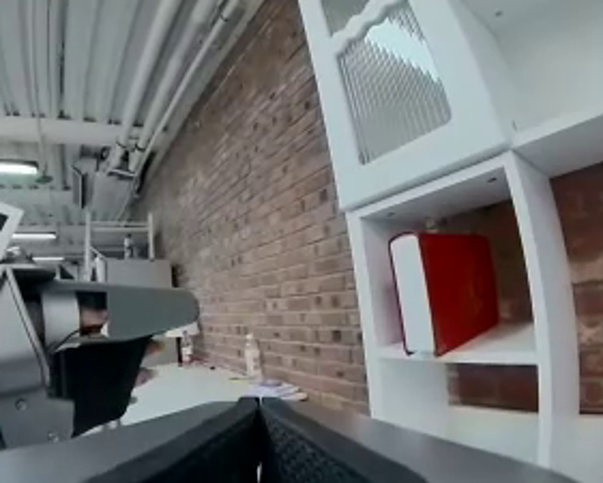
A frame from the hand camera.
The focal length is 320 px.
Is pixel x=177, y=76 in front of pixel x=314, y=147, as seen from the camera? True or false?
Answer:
False
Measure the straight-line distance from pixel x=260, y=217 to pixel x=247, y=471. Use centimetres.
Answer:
135 centimeters
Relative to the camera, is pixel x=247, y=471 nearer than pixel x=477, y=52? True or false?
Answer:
True
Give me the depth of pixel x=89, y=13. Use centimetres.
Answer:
150 centimeters
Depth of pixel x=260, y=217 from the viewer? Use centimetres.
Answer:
143 centimeters
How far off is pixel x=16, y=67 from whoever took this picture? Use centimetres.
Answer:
167 centimeters
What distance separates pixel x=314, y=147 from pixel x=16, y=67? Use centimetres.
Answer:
240 centimeters
